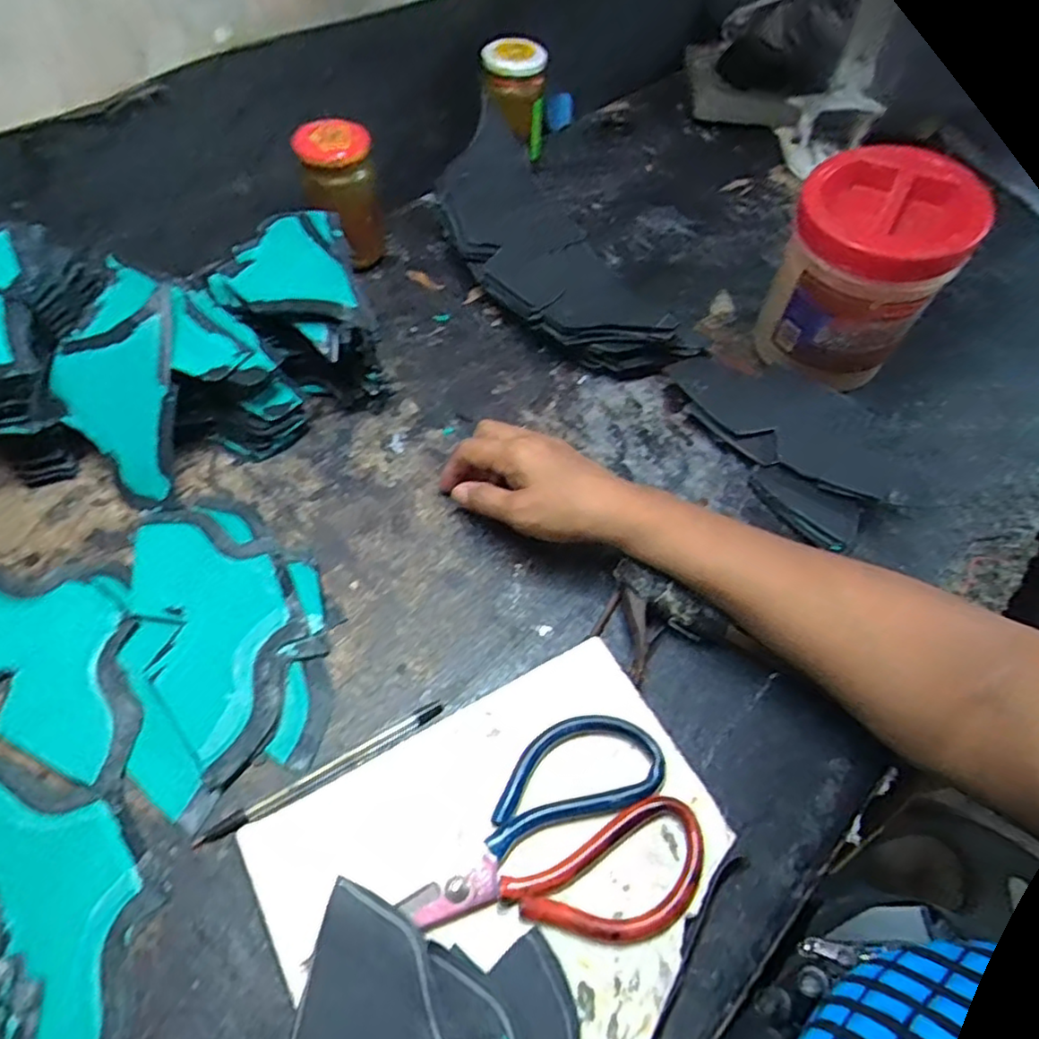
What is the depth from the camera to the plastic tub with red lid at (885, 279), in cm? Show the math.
Edges: (922, 147), (832, 388)
True span parallel to the image plane ≈ 19.5 cm
Apparent span = √((922 - 832)² + (388 - 147)²) = 257 px
Focal length ≈ 650 px
Depth = focal length · true span / apparent span = 650 · 19.5 / 257 = 49.3 cm
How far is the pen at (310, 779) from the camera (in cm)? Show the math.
Edges: (195, 847), (443, 708)
True span parallel to the image plane ≈ 15.9 cm
Apparent span = √((443 - 195)² + (847 - 708)²) = 284 px
Depth = focal length · true span / apparent span = 650 · 15.9 / 284 = 36.4 cm
